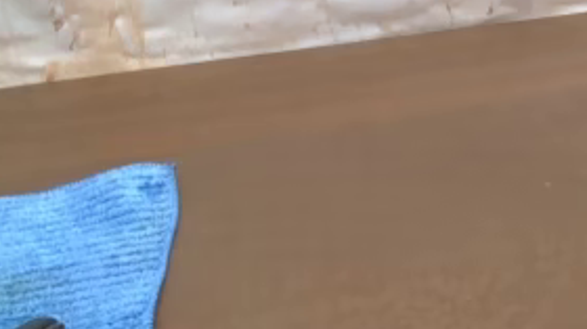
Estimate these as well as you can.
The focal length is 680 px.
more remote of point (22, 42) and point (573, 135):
Point (22, 42)
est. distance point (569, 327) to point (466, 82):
25 cm
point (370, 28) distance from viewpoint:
61 cm
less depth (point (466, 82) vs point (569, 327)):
Point (569, 327)
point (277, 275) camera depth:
37 cm
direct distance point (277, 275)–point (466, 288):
10 cm
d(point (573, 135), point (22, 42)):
45 cm
